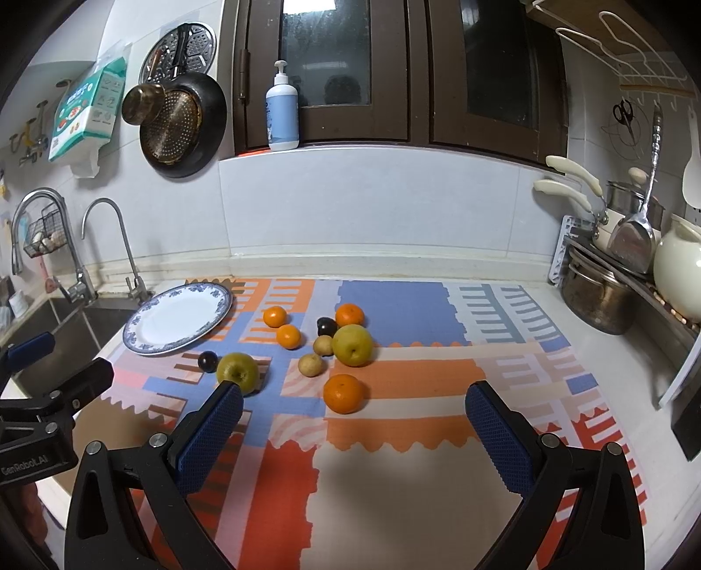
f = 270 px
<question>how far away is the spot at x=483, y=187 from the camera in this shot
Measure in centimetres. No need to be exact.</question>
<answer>Approximately 44cm.</answer>
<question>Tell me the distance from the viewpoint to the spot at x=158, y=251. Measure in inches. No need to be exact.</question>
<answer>It's roughly 20in from the lens.</answer>
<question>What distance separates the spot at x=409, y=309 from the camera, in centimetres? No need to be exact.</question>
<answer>Roughly 42cm from the viewpoint.</answer>
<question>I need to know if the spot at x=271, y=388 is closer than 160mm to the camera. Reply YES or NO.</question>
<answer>NO</answer>
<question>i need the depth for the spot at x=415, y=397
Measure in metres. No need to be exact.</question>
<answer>The camera is 0.27m from the spot at x=415, y=397.</answer>
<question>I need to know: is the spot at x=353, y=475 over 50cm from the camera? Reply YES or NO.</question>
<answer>NO</answer>
